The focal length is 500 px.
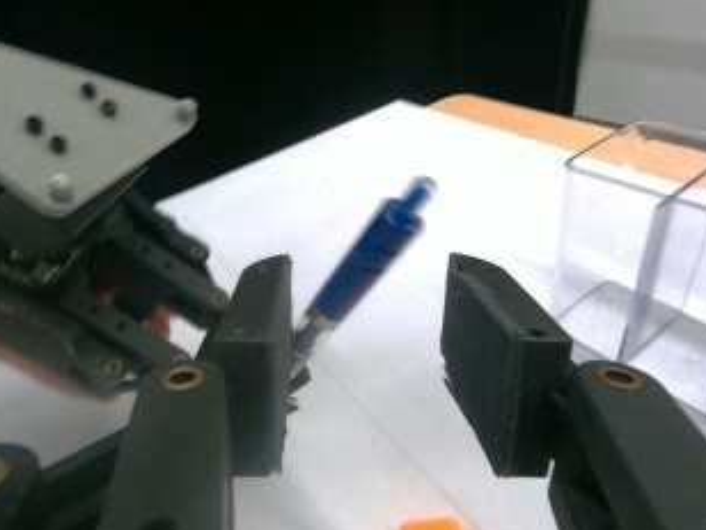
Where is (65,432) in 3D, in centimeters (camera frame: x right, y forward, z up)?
(-16.2, 27.1, -9.5)

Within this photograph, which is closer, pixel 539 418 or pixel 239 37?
pixel 539 418

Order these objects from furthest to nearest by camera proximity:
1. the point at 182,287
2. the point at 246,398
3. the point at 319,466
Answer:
the point at 319,466, the point at 182,287, the point at 246,398

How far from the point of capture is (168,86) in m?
1.025

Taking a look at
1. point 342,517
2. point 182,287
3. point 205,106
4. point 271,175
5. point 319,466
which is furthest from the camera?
point 205,106

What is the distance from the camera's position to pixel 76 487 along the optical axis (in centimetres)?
5.9

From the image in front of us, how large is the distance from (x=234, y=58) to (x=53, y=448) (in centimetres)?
102.3

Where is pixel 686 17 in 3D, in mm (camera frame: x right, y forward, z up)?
(930, 1442, 693)

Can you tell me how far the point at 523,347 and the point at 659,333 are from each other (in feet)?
0.631

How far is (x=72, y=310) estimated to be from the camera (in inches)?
6.29

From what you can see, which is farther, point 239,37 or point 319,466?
point 239,37

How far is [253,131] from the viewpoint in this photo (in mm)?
1215

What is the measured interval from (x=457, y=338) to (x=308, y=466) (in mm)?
173

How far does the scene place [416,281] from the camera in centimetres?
33.5

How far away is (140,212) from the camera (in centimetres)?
19.6

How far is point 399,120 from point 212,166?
0.730 m

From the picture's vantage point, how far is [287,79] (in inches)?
48.37

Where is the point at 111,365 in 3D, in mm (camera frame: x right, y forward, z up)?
(-81, 162, -34)

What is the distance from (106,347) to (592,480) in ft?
0.500

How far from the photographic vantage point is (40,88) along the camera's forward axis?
131 millimetres

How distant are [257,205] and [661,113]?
1.636 metres

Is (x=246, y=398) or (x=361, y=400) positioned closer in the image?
(x=246, y=398)

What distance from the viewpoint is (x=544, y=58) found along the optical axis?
126.1 centimetres
